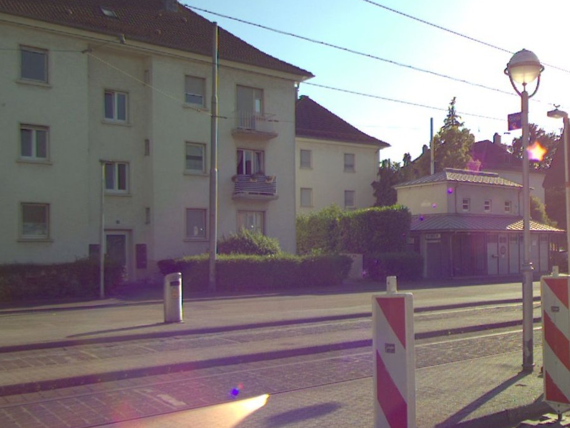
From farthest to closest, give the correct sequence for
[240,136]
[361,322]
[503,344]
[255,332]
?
[240,136] > [361,322] > [255,332] > [503,344]

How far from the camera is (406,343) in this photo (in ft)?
33.0

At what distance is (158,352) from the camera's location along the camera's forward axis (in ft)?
31.7

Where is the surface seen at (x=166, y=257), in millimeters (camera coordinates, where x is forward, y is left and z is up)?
(27926, 5022, -1834)

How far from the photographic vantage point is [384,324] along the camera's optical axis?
39.7 ft

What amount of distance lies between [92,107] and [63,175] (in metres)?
3.14

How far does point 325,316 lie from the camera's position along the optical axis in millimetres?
14694

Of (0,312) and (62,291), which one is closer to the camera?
(0,312)

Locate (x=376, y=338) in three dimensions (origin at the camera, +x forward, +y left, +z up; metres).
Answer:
(10.38, -1.56, -2.04)

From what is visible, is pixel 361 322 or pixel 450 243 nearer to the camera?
pixel 361 322

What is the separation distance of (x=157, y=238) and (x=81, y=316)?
37.8ft

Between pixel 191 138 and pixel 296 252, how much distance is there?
7.38 meters

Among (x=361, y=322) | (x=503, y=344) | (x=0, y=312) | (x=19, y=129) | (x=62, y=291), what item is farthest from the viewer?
(x=19, y=129)

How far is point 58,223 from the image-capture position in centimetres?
2583

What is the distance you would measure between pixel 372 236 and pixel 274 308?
15.2 metres

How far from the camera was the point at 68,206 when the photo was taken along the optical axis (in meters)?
26.1

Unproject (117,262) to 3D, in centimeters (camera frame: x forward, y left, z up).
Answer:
(2295, 576, -167)

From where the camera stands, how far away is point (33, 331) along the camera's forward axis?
12.8 meters

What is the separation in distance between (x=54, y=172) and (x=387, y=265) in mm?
14708

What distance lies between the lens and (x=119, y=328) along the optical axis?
12917 millimetres

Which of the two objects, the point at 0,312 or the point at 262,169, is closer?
the point at 0,312

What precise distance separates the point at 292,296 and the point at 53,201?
10.5m

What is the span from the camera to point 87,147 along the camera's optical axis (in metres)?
26.9
